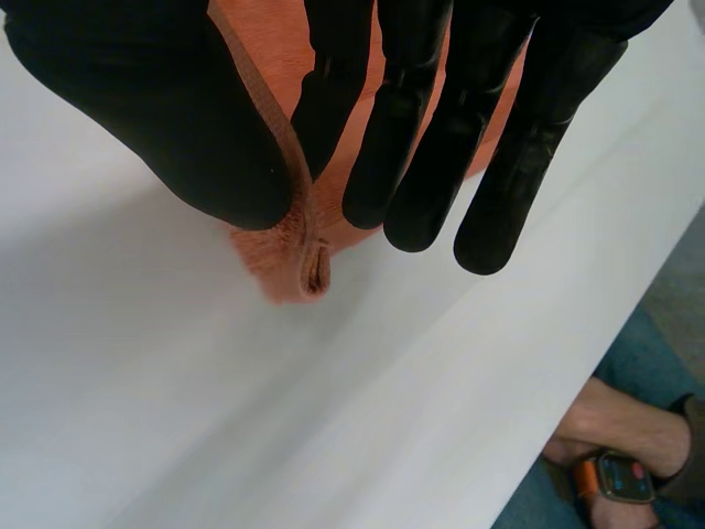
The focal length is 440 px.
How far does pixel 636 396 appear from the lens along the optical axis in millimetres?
423

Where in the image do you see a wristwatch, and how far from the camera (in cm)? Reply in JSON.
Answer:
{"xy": [617, 477], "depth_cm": 39.3}

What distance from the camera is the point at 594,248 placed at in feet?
1.203

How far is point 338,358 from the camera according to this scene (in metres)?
0.242

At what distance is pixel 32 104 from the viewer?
0.187 m

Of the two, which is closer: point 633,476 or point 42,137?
point 42,137

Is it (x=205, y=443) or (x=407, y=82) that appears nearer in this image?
(x=407, y=82)

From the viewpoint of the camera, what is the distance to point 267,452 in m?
0.219

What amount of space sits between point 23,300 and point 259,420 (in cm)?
11.7

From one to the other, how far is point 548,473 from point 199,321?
372 mm

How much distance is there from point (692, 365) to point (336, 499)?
3.010 ft

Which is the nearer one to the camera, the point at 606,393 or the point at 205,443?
the point at 205,443

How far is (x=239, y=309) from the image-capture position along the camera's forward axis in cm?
22.1

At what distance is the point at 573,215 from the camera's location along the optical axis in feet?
1.169

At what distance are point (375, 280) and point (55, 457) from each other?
0.173 metres

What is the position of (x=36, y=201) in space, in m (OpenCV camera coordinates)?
(-0.134, -0.026, 0.184)

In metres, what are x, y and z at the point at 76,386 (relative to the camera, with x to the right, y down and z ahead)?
(-0.117, 0.054, 0.184)

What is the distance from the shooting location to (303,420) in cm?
22.8
